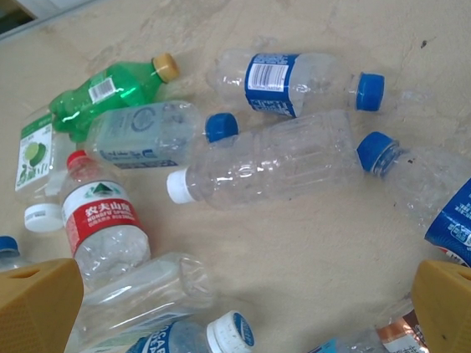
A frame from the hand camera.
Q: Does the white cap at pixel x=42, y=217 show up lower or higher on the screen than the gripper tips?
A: The white cap at pixel x=42, y=217 is higher in the picture.
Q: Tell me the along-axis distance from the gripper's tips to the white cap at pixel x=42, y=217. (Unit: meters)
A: Estimated 0.215 meters.
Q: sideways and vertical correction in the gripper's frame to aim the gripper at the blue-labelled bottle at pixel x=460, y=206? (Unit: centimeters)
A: Move the gripper 12.3 centimeters to the right and 3.8 centimeters down.
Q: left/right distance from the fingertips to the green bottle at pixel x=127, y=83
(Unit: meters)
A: It comes to 0.132 meters to the left.
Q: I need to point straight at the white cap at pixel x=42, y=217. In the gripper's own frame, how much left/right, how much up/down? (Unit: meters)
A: To line the gripper up with the white cap at pixel x=42, y=217 in its own frame, it should move 0.222 meters to the left and 0.146 meters down.
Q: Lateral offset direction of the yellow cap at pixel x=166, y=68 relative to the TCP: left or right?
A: left
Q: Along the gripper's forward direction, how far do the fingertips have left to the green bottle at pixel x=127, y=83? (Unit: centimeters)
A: Roughly 28.9 centimeters ahead of the tips.
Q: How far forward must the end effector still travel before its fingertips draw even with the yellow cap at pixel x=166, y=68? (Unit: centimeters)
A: Around 29.7 centimeters to go.
